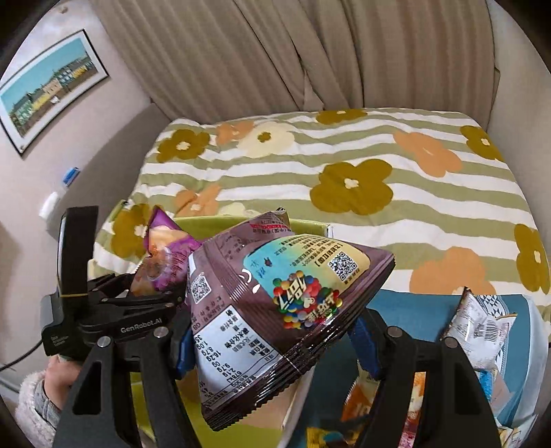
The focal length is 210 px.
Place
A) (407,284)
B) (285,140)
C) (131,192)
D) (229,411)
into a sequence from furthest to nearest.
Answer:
(131,192), (285,140), (407,284), (229,411)

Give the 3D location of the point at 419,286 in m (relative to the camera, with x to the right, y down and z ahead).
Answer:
(0.302, 0.110, 0.362)

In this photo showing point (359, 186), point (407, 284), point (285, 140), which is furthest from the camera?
point (285, 140)

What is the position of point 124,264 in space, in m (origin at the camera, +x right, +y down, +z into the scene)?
(-0.605, 0.117, 0.677)

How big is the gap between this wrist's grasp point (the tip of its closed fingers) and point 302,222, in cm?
11.8

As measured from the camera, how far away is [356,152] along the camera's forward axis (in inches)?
26.44

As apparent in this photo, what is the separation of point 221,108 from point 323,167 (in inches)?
32.29

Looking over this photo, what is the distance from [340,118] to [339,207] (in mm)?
555

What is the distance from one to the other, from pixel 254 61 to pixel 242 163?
58.2cm

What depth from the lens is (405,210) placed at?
47.0 cm

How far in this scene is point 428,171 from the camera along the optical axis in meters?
0.538

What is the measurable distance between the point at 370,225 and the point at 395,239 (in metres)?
0.080

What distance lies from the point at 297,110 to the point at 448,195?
91.7 centimetres

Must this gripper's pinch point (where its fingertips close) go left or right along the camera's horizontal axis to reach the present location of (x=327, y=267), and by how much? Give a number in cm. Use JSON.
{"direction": "right", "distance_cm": 2.1}

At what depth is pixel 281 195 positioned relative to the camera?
67.5 cm

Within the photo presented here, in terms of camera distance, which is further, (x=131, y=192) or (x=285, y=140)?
(x=131, y=192)

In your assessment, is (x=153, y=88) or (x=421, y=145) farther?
(x=153, y=88)

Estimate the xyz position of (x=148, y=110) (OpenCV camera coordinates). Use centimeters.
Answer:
(-82.0, -80.2, 100.3)

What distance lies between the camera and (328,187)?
2.075ft

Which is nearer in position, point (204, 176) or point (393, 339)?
point (393, 339)

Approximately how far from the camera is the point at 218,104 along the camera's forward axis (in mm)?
1059

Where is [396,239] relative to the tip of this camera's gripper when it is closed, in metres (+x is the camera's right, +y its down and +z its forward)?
(0.284, -0.026, 0.316)

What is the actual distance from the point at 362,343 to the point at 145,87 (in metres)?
1.561

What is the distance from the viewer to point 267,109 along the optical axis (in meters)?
1.073

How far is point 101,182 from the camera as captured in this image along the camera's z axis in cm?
79.6

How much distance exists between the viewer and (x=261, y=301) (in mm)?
78

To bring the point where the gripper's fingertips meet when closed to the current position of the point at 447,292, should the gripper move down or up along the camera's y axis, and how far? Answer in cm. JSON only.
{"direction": "down", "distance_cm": 9.0}
